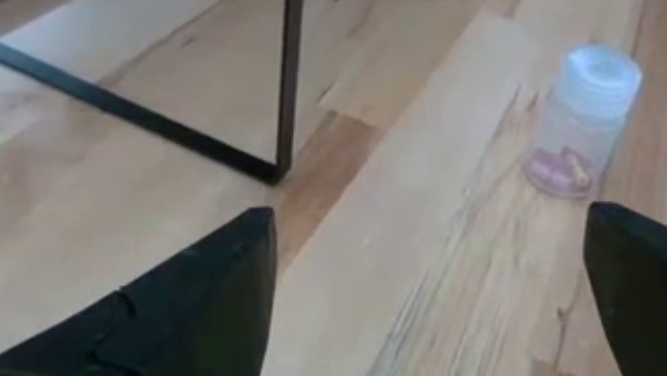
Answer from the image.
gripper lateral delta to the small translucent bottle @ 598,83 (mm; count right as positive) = 81
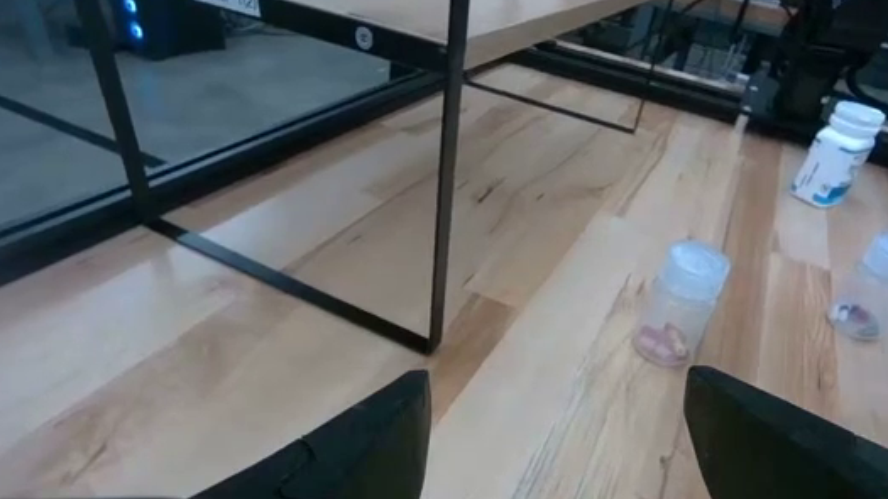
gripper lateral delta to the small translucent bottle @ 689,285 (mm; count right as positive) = 78
